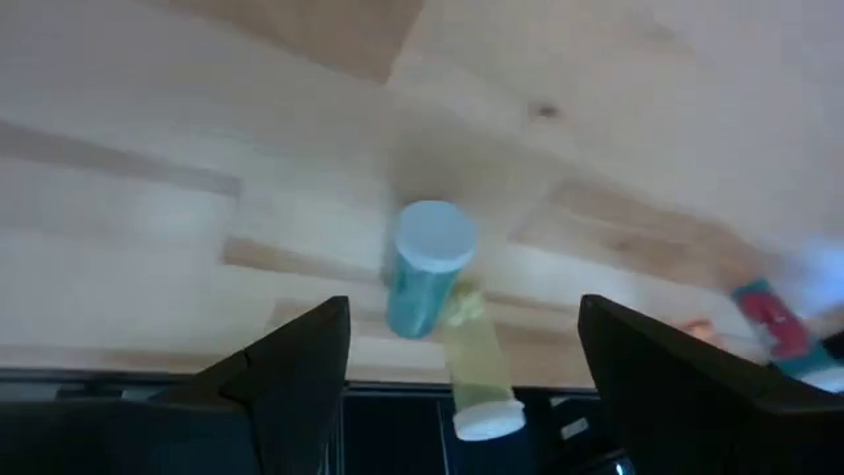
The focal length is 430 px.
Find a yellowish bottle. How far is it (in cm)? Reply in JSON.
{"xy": [491, 416], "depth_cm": 15.8}
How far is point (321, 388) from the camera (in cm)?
8.4
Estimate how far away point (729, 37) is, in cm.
11.9
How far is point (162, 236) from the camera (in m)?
0.140
